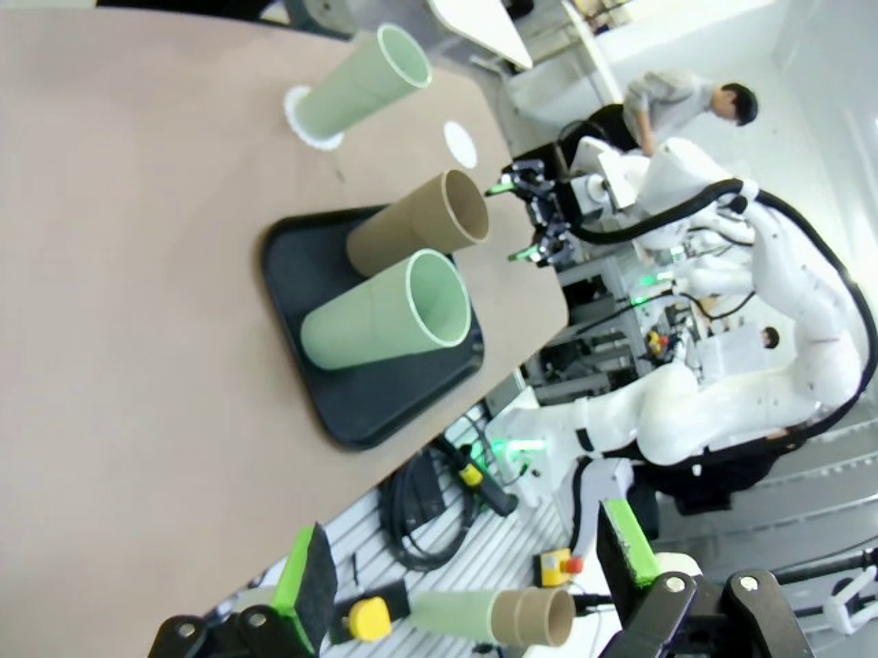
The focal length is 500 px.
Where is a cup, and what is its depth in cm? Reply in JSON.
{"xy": [349, 335], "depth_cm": 44.7}
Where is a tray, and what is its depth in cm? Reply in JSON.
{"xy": [364, 403], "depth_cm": 54.8}
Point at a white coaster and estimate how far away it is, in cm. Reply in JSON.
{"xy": [327, 144], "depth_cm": 59.9}
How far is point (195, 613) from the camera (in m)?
0.331
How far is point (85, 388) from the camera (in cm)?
31.5
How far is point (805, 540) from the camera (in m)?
2.627
